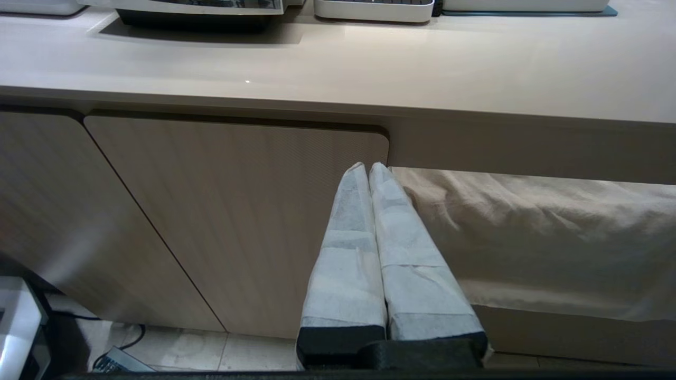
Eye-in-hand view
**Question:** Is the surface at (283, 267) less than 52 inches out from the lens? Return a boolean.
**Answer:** True

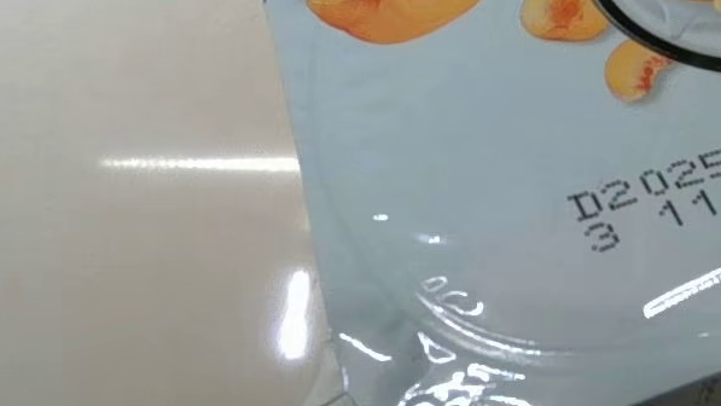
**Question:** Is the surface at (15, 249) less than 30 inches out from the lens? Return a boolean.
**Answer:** True

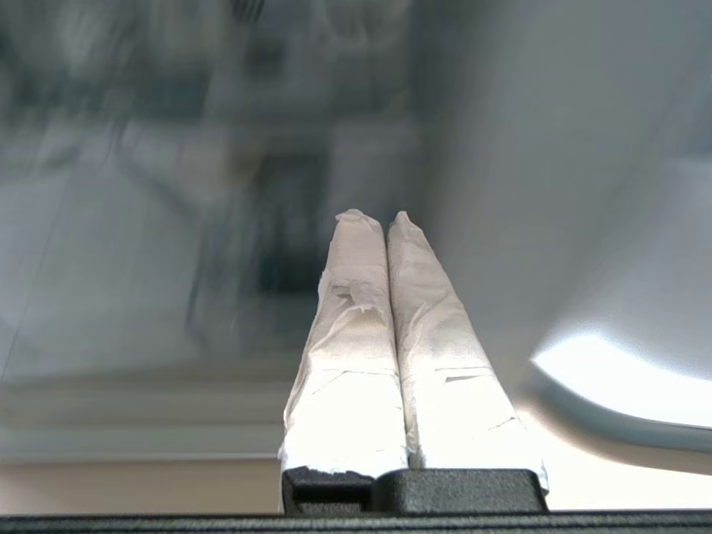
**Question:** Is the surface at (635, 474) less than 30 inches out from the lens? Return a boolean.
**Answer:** True

